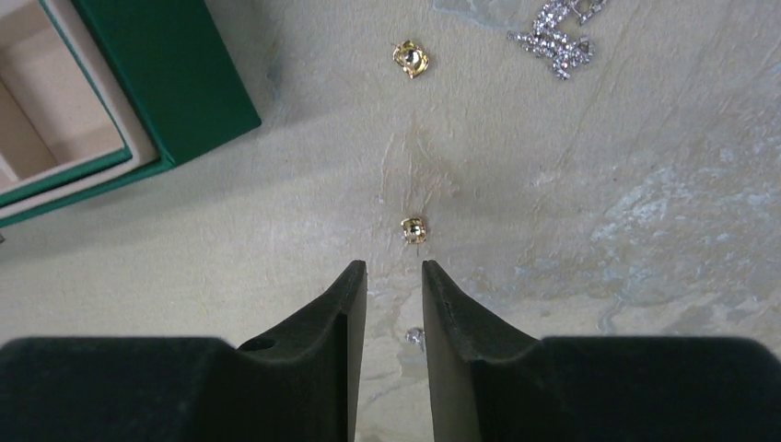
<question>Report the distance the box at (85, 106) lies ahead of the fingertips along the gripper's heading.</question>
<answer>The remaining forward travel before the fingers are even with the box at (85, 106) is 0.025 m.</answer>
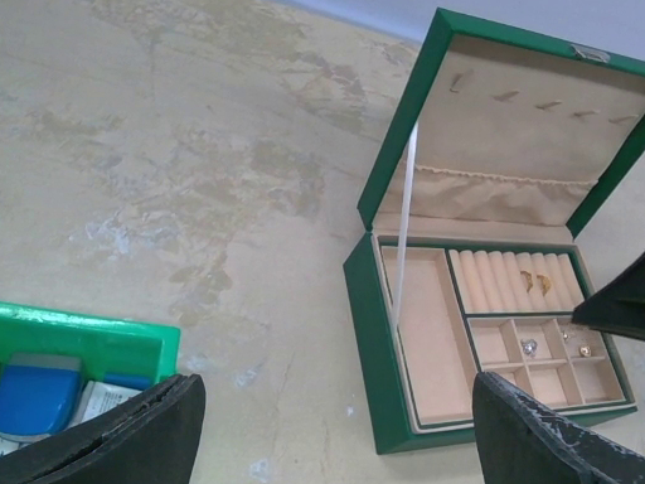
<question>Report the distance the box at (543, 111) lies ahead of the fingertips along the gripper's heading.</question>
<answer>The remaining forward travel before the fingers are even with the box at (543, 111) is 0.307 m.</answer>
